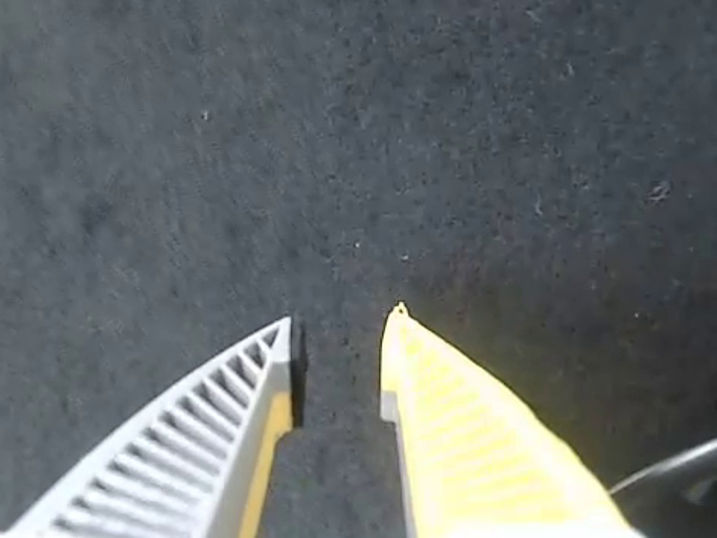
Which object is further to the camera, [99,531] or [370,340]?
[370,340]

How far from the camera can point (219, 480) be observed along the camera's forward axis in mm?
89

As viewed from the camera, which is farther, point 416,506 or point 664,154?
point 664,154

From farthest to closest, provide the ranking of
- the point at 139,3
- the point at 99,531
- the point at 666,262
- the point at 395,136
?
the point at 139,3 > the point at 395,136 > the point at 666,262 > the point at 99,531

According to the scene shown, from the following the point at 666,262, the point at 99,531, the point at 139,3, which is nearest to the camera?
the point at 99,531

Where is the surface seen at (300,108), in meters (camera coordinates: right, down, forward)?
(-0.015, -0.041, 0.176)

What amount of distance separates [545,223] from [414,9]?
0.06 metres

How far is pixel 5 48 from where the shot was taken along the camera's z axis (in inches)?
8.23

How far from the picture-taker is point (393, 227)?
0.16 m

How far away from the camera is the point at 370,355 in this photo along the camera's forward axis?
0.16 m

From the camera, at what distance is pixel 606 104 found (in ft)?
0.51

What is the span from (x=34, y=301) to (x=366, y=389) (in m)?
0.10

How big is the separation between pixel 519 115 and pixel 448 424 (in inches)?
3.33

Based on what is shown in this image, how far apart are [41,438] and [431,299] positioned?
0.11 metres

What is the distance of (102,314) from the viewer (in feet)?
0.60

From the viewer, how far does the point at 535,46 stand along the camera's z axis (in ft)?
0.53

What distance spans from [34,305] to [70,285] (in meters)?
0.01

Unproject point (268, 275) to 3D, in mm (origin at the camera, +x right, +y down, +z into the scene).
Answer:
(-22, 2, 171)

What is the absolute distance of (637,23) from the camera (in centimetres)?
15.6

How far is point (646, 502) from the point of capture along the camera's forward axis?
0.14 metres

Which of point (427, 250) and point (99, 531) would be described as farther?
point (427, 250)

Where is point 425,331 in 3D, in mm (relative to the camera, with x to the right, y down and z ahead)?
(12, 11, 126)

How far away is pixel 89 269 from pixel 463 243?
0.10 metres
